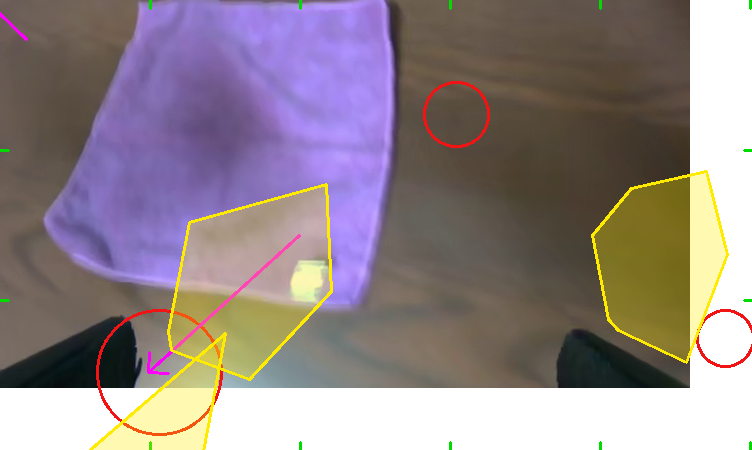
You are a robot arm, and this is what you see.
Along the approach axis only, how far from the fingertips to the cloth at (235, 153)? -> 12.3 in.
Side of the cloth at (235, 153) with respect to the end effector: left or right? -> Left.
